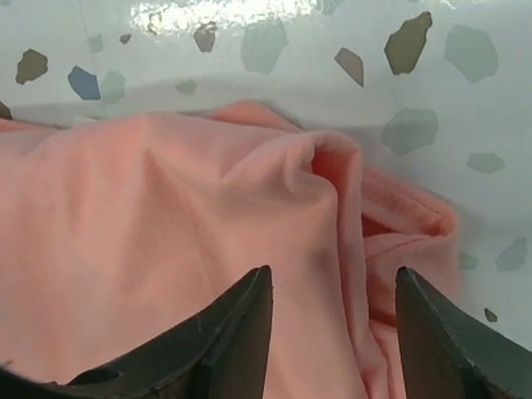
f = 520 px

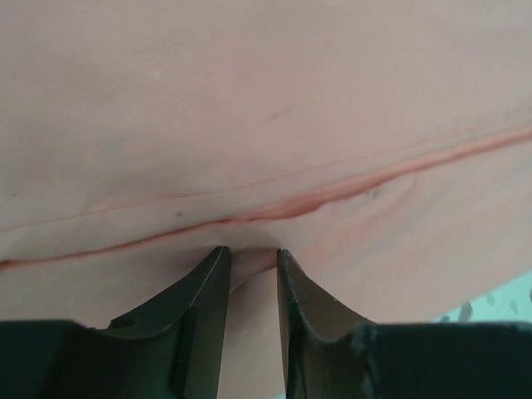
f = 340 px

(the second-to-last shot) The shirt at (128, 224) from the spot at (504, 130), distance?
4.9 in.
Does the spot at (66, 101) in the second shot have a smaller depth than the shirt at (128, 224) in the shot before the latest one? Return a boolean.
True
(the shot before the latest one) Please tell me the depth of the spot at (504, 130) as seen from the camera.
6.2 in.
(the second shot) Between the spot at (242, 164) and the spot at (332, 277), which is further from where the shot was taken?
The spot at (332, 277).
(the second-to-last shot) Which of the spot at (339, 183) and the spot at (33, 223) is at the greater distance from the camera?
The spot at (33, 223).
